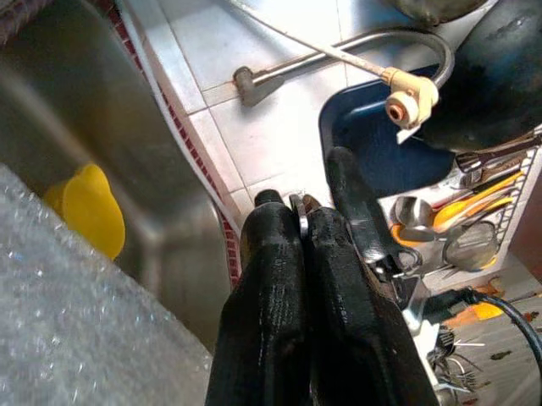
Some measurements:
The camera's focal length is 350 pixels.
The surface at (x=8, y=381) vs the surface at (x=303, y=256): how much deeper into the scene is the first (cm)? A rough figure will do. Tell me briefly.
Around 3 centimetres, I think.
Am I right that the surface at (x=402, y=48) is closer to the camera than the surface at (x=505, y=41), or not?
no
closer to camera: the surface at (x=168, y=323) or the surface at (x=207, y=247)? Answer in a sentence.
The surface at (x=168, y=323) is closest.
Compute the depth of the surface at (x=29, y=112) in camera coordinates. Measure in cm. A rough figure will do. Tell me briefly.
About 40 centimetres.
